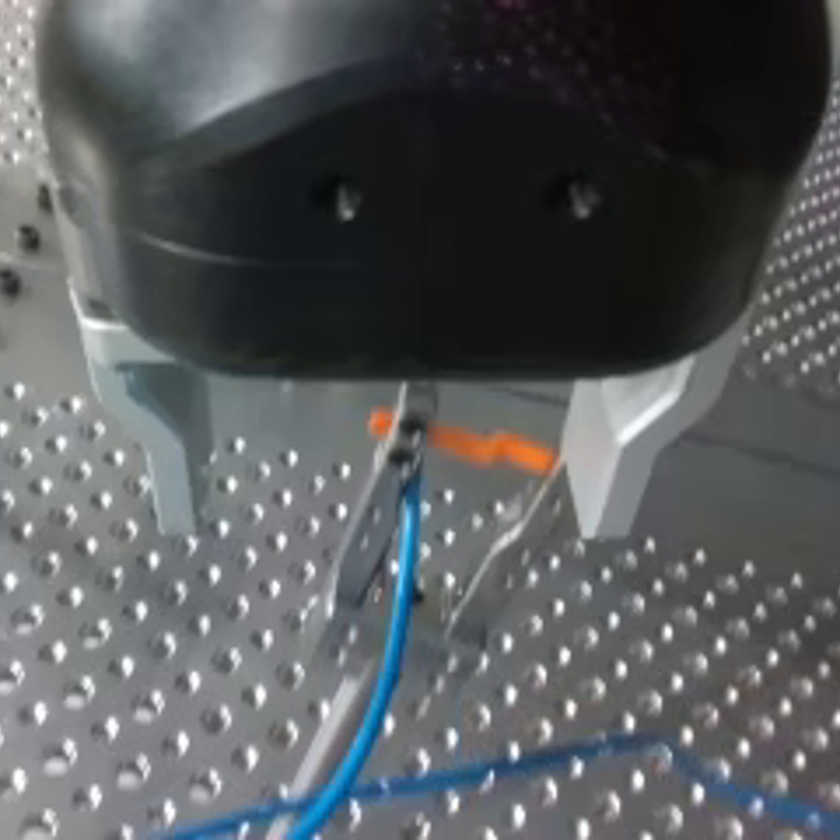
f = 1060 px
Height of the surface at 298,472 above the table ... 0.000 m
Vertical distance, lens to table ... 0.272 m
